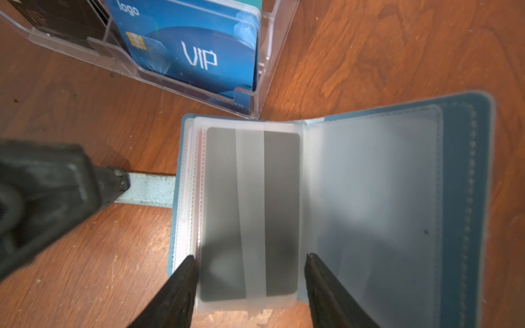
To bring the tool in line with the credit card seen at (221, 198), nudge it left.
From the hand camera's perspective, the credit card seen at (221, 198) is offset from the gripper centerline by 3 cm up.
